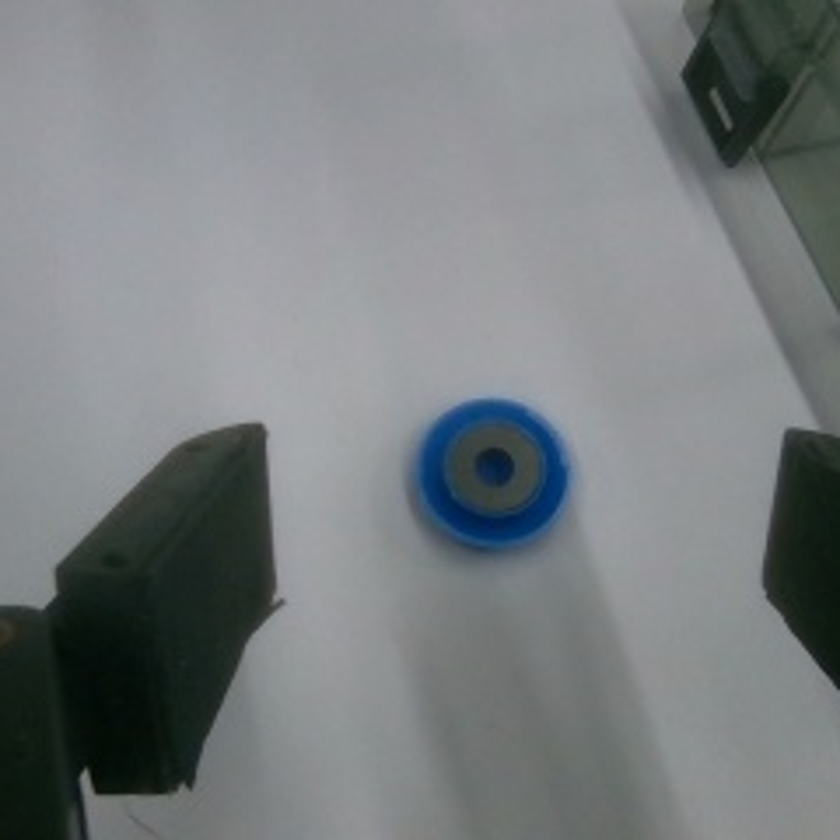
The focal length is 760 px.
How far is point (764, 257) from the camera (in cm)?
17.1
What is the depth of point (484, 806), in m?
0.130
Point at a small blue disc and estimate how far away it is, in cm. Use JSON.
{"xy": [495, 463], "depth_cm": 14.4}
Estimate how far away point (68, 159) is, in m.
0.170
